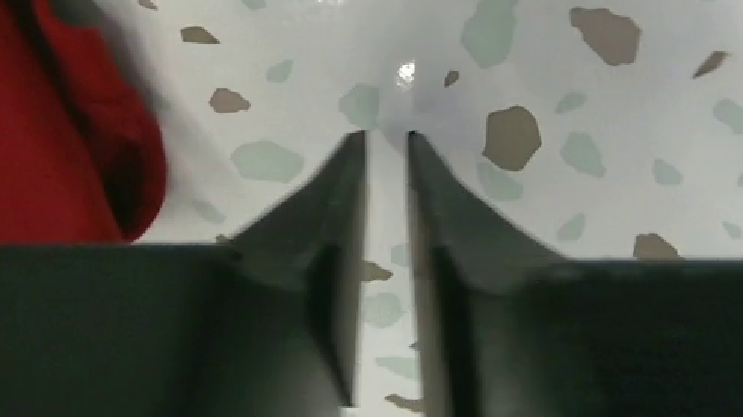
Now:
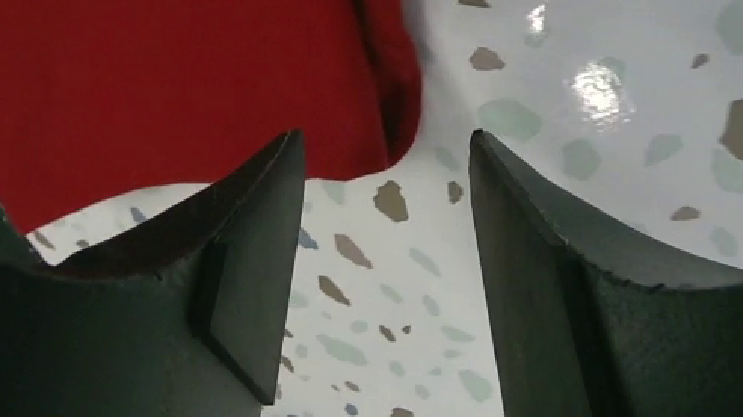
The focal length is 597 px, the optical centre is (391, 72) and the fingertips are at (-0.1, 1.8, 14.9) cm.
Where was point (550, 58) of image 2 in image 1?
[298, 91]
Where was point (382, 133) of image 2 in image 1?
[109, 209]
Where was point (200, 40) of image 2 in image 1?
out of view
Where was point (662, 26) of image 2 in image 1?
[408, 46]
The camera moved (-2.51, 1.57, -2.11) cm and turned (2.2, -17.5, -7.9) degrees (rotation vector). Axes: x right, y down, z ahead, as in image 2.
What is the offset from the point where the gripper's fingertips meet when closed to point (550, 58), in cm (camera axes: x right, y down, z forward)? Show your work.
Match in image 1: (298, 91)
Lens distortion: small
Without the rotation = (298, 91) rotated by (-2.2, 17.5, 7.9) degrees = (478, 114)
Disparity in x = 478 - 550 = -72 px
Pixels from centre = 478 - 391 = 87 px
Depth = (focal length · move right - pixels from centre · move ahead) / disparity = (597 · (-2.51) - 87 · (-2.11)) / (-72) = (-1498.47 - (-183.57)) / (-72) = -1314.9 / (-72) = 18.3 cm
Right of the camera = (x - centre x) · depth / focal length = (550 - 391) · 18.3 / 597 = 4.9 cm
Down from the camera = (y - centre y) · depth / focal length = (58 - 72) · 18.3 / 597 = -0.4 cm
Offset = (right, down, depth) - fingertips = (4.9, -0.4, 18.3) - (-0.1, 1.8, 14.9) = (5.0, -2.2, 3.4) cm
Between the fingers? no
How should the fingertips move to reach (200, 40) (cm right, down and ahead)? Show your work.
Match in image 1: out of view, so can't triangulate
Estimated depth ≈ 21.6 cm
Right of the camera = (x - centre x) · depth / focal length = (200 - 391) · 21.6 / 597 = -6.9 cm
Down from the camera = (y - centre y) · depth / focal length = (40 - 72) · 21.6 / 597 = -1.2 cm
Offset = (right, down, depth) - fingertips = (-6.9, -1.2, 21.6) - (-0.1, 1.8, 14.9) = (-6.8, -3.0, 6.7) cm
Between the fingers? no
